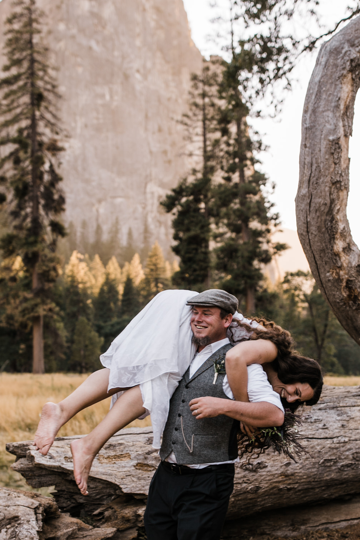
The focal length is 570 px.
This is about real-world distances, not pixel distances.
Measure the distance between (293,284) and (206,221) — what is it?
13761 millimetres

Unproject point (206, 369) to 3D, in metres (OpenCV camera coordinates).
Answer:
(0.16, 0.59, 3.29)

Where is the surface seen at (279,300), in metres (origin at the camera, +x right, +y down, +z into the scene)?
(8.14, 2.54, 46.19)

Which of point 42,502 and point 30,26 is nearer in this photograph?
point 42,502

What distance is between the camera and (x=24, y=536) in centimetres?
436

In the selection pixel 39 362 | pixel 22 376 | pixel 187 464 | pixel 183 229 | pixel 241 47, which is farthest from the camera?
pixel 183 229

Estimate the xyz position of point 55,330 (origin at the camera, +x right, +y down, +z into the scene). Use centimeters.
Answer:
(-725, 358, 3325)

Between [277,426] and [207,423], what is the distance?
0.40 meters

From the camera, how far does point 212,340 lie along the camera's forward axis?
340cm

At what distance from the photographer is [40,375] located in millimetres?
24859

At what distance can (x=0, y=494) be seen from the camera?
4.71 metres

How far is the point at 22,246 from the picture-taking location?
29454mm

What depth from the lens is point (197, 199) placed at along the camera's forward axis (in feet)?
115

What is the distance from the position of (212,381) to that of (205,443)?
35 centimetres

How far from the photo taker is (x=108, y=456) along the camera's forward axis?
17.2 ft

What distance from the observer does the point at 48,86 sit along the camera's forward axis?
3185cm

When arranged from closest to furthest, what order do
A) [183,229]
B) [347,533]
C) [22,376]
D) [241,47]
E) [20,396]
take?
[347,533] → [241,47] → [20,396] → [22,376] → [183,229]

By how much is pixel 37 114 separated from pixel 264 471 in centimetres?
2912

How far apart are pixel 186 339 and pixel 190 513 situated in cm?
100

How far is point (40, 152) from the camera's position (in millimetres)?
30406

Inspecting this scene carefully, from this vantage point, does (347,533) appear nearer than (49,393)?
Yes

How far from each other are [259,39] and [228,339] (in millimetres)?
7027

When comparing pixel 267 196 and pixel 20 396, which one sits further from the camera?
pixel 267 196
